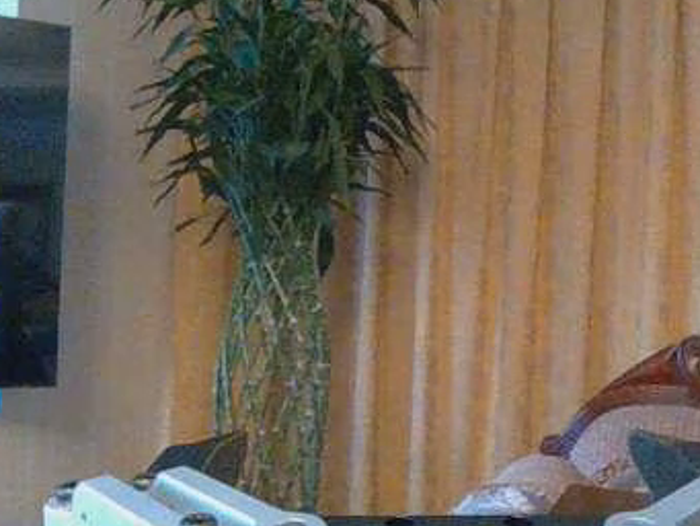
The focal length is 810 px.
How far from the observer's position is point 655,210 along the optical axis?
2.327 m

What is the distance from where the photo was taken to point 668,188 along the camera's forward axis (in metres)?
2.322

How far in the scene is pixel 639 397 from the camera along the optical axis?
6.044ft

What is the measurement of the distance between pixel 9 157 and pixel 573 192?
1.591 meters

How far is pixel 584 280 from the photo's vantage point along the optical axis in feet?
7.947

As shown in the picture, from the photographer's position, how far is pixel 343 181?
1925mm

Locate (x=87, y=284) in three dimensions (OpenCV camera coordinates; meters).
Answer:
(-0.830, 0.069, 2.619)

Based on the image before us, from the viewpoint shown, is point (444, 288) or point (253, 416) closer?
point (253, 416)

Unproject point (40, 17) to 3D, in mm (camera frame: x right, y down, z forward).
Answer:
(-903, -718, 2409)

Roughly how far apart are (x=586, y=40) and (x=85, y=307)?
1.777 meters

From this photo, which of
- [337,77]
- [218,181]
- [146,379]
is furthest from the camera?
[146,379]

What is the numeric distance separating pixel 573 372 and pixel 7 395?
1656mm

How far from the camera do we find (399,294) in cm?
265.5

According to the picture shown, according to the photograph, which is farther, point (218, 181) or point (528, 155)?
point (528, 155)

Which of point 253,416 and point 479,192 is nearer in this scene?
point 253,416

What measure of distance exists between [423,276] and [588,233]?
53.9 centimetres

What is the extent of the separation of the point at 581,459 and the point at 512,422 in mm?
701

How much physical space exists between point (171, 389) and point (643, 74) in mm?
1939

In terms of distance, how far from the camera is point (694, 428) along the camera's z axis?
67.83 inches

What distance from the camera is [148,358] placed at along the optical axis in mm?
2898

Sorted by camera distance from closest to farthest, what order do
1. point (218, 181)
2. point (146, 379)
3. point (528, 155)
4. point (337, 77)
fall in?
point (337, 77)
point (218, 181)
point (528, 155)
point (146, 379)

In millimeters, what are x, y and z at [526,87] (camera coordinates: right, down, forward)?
(558, -553, 2515)

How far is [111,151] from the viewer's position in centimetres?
269.7
